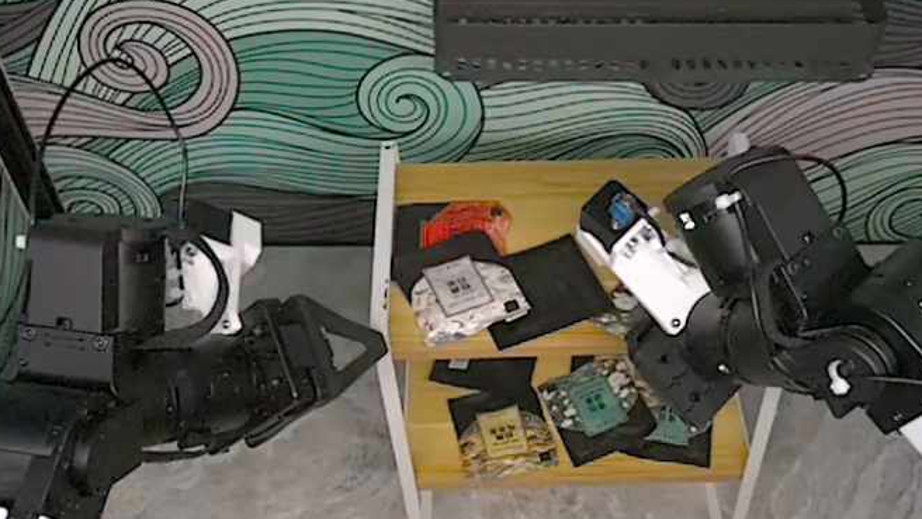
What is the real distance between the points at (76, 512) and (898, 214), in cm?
106.5
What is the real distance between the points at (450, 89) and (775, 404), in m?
0.553
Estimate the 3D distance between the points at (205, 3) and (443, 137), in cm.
28.9
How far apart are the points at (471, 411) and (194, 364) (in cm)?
35.0
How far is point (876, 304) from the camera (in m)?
0.452
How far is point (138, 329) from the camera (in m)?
0.523
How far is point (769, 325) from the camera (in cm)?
52.0
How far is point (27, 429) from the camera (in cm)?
45.0
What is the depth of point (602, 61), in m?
1.063
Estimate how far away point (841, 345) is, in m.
0.455
